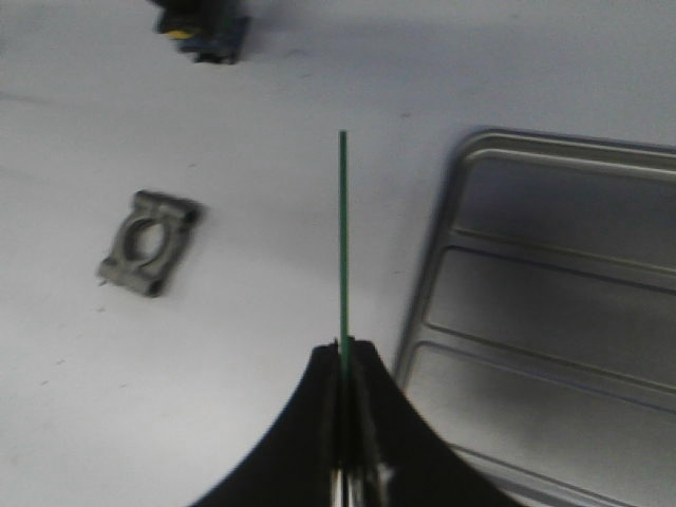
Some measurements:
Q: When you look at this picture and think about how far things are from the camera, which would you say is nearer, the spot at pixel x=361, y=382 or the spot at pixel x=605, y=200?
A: I'd say the spot at pixel x=361, y=382.
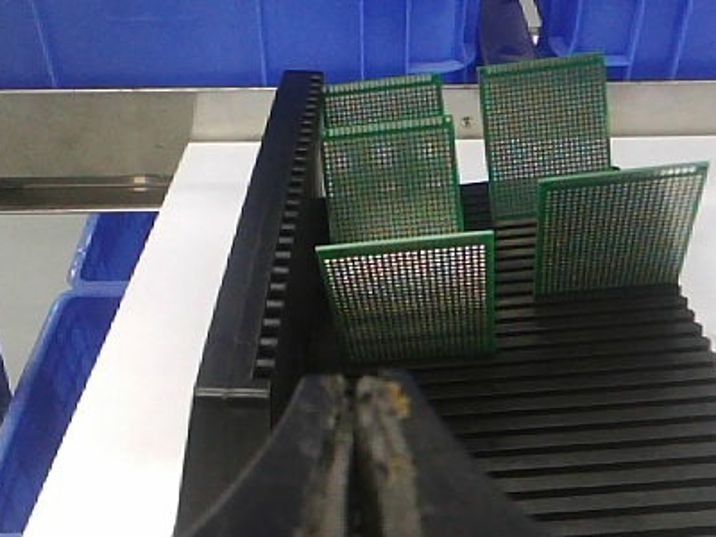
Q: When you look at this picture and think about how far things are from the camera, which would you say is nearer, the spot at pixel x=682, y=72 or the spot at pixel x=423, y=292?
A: I'd say the spot at pixel x=423, y=292.
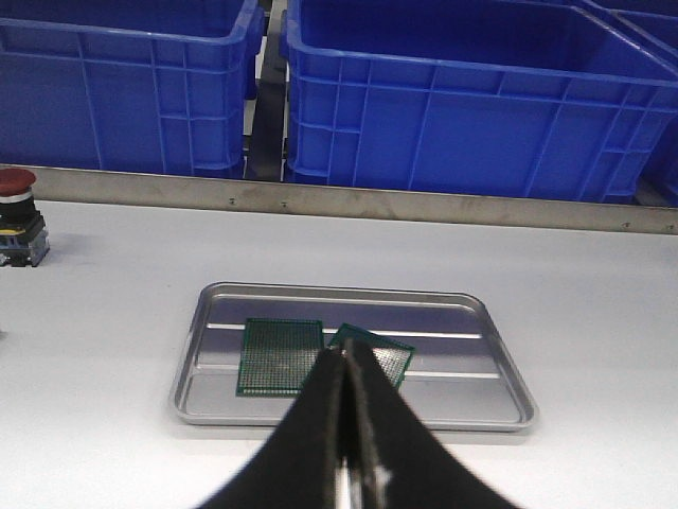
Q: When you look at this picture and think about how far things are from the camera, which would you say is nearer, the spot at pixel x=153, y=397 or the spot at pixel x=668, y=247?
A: I'd say the spot at pixel x=153, y=397.
